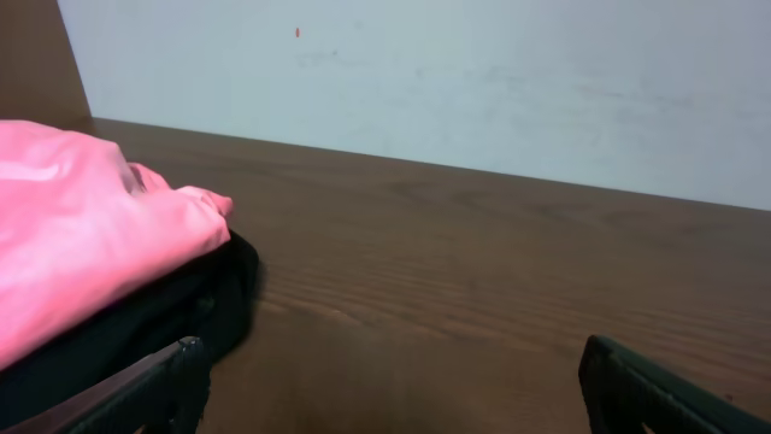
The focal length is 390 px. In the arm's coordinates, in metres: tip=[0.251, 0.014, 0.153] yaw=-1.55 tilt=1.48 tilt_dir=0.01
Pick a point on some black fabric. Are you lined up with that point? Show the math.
Black fabric: at (181, 306)
Going straight down, the gripper lands: below the picture
Gap right in the picture ≈ -0.121 m
Gap up in the picture ≈ 0.120 m
Picture right, in the arm's axes = (cos(yaw), sin(yaw)) = (cos(-1.55), sin(-1.55)) = (0.021, -1.000)
Picture up, in the arm's axes = (-sin(yaw), cos(yaw)) = (1.000, 0.021)
Move = gap right × picture right + gap up × picture up = -0.121 × (0.021, -1.000) + 0.120 × (1.000, 0.021) = (0.117, 0.124) m
Target = tip + move = (0.251, 0.014) + (0.117, 0.124) = (0.368, 0.138) m
Distance to move = √(0.117² + 0.124²) = 0.170 m
Lined up (within 0.02 m)? 0.170 ≥ 0.02, so no
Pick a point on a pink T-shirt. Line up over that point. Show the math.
Pink T-shirt: at (83, 229)
Going straight down, the gripper lands: below the picture
Gap right in the picture ≈ -0.156 m
Gap up in the picture ≈ 0.108 m
Picture right, in the arm's axes = (cos(yaw), sin(yaw)) = (cos(-1.55), sin(-1.55)) = (0.021, -1.000)
Picture up, in the arm's axes = (-sin(yaw), cos(yaw)) = (1.000, 0.021)
Move = gap right × picture right + gap up × picture up = -0.156 × (0.021, -1.000) + 0.108 × (1.000, 0.021) = (0.105, 0.158) m
Target = tip + move = (0.251, 0.014) + (0.105, 0.158) = (0.356, 0.172) m
Distance to move = √(0.105² + 0.158²) = 0.190 m
Lined up to begin with (within 0.02 m)? 0.190 ≥ 0.02, so no
